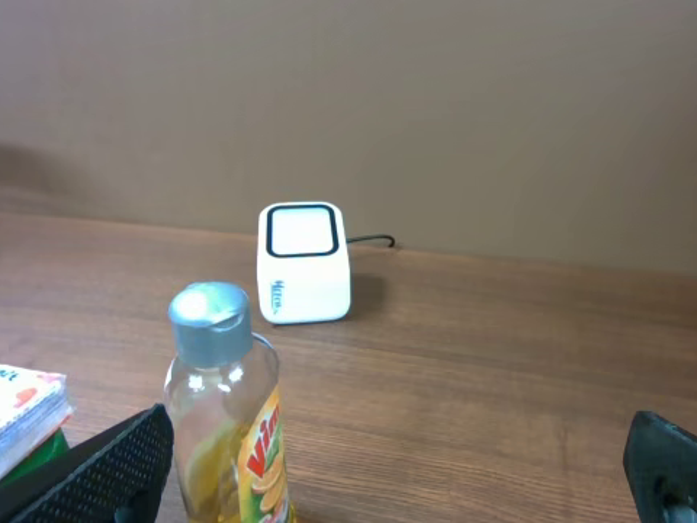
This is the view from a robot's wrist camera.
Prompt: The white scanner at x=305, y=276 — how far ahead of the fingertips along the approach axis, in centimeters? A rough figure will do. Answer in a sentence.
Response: Projected onto the approach axis, the distance from the fingertips to the white scanner at x=305, y=276 comes to 33 centimeters.

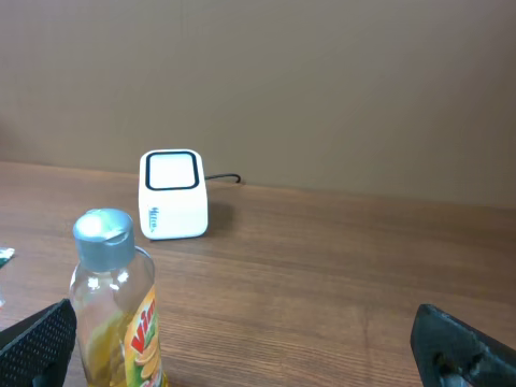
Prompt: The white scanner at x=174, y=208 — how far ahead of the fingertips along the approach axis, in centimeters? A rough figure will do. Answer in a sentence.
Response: Projected onto the approach axis, the distance from the fingertips to the white scanner at x=174, y=208 comes to 33 centimeters.

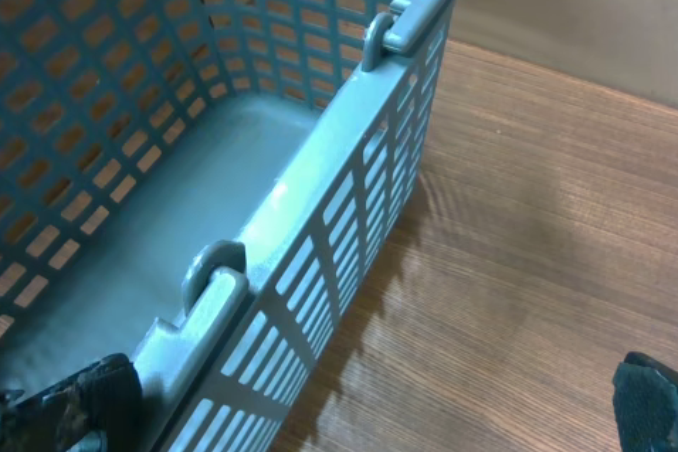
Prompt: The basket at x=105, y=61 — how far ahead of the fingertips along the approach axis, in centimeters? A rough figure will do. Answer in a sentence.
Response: Projected onto the approach axis, the distance from the fingertips to the basket at x=105, y=61 comes to 30 centimeters.

